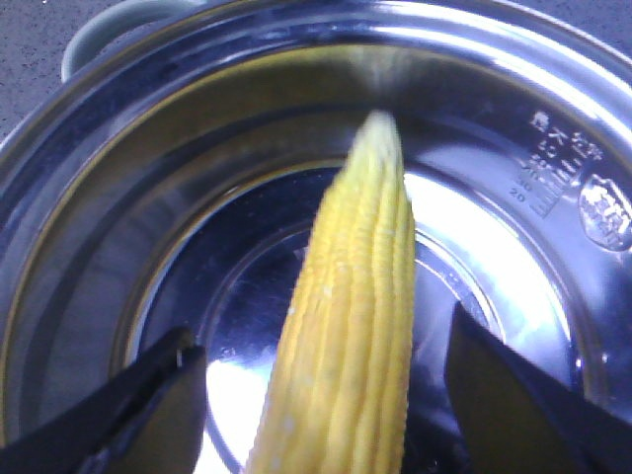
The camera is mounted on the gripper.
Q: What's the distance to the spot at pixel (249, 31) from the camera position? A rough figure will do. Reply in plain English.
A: From the lens, the spot at pixel (249, 31) is about 17 centimeters away.
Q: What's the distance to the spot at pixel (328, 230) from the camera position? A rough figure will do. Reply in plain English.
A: From the lens, the spot at pixel (328, 230) is about 16 centimeters away.
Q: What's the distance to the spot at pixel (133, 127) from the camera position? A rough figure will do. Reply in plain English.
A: From the lens, the spot at pixel (133, 127) is about 17 centimeters away.
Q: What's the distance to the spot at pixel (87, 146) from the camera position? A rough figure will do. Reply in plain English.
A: From the lens, the spot at pixel (87, 146) is about 16 centimeters away.
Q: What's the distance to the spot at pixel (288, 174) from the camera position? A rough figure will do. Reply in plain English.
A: From the lens, the spot at pixel (288, 174) is about 22 centimeters away.
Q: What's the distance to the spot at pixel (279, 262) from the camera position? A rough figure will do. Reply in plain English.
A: From the lens, the spot at pixel (279, 262) is about 23 centimeters away.
